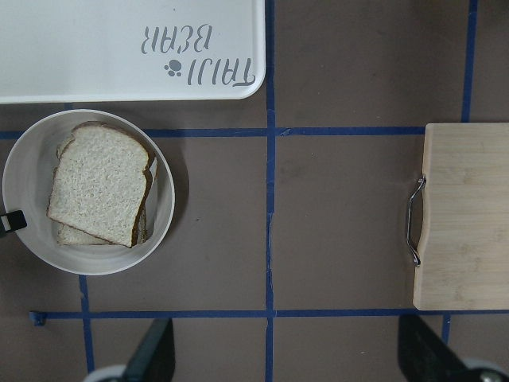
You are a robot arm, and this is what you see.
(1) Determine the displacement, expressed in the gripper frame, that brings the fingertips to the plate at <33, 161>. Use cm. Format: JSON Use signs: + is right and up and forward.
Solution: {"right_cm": -28.5, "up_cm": 6.8, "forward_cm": 29.5}
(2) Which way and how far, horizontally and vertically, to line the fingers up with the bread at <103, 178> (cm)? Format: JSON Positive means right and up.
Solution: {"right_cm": -19.0, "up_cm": 4.8}
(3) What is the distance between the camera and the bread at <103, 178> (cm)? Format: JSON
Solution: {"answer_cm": 42.8}
